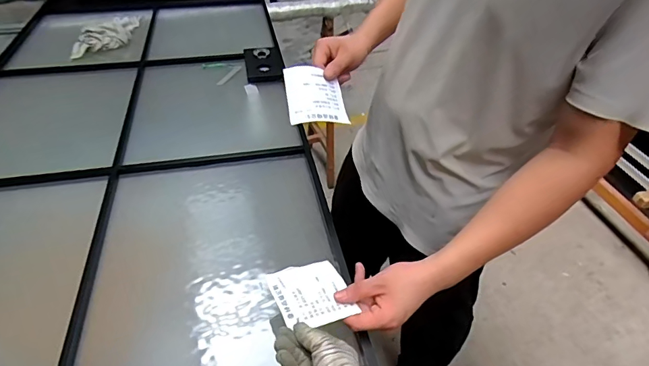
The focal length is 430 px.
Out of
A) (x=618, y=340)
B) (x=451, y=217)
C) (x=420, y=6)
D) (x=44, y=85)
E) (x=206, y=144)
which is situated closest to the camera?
(x=420, y=6)

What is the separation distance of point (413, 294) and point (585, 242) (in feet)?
5.947

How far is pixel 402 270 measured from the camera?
1.903 feet

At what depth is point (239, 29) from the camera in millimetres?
1337

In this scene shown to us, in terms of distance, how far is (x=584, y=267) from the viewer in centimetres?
187.0

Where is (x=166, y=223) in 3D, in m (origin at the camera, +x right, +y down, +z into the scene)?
(-0.278, 0.071, 0.752)

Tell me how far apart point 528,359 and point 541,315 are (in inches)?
8.61

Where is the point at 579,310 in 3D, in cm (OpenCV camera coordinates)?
(100.6, 50.4, 168.6)

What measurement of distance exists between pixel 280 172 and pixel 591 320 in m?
1.468

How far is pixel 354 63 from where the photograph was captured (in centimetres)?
74.1

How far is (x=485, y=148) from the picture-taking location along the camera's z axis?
683mm

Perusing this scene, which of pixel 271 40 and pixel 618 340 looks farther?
pixel 618 340

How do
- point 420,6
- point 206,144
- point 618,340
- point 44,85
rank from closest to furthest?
point 420,6
point 206,144
point 44,85
point 618,340

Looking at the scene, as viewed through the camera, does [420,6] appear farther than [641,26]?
Yes

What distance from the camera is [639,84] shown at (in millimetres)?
484

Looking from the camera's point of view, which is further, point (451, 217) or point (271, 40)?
point (271, 40)

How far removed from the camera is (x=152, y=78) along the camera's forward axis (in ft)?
3.691

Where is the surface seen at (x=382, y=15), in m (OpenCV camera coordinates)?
(0.100, -0.289, 0.741)

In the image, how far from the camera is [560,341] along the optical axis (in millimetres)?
1611

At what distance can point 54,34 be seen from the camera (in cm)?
134.2

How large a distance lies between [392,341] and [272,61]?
1.076 metres

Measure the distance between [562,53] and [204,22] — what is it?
1.113 meters

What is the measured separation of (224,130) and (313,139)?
128.2 cm
